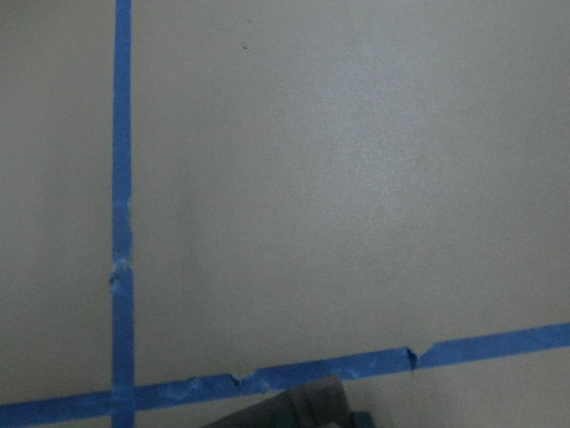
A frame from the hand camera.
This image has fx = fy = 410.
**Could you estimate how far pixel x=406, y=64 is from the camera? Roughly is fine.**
0.24 m

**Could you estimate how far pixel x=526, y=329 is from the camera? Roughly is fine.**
0.19 m

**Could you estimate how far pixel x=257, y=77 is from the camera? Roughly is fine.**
0.24 m

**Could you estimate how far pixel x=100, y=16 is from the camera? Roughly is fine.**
0.26 m

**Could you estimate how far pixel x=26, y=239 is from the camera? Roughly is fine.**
0.21 m

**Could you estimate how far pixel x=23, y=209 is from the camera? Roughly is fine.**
0.21 m

